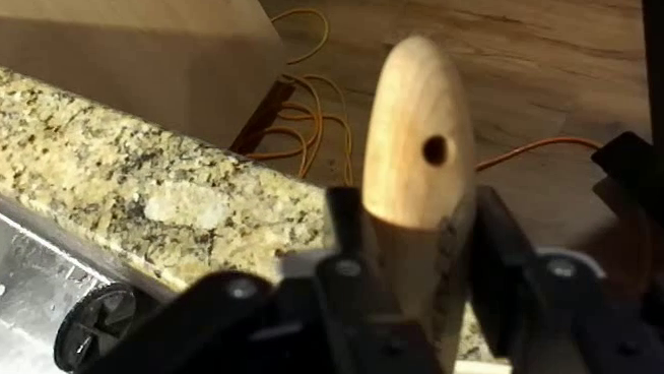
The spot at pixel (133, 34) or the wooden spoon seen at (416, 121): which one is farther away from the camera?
It's the spot at pixel (133, 34).
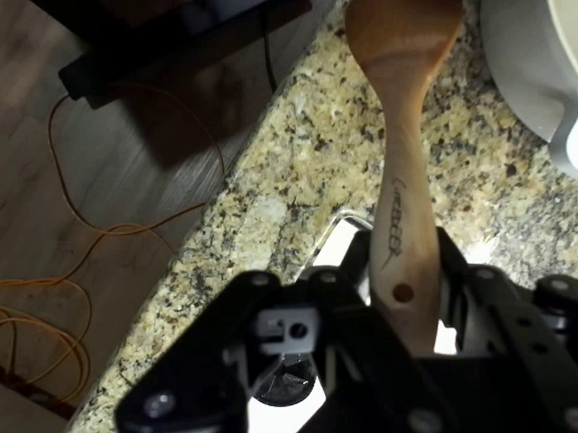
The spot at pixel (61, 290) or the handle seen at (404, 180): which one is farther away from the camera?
It's the spot at pixel (61, 290).
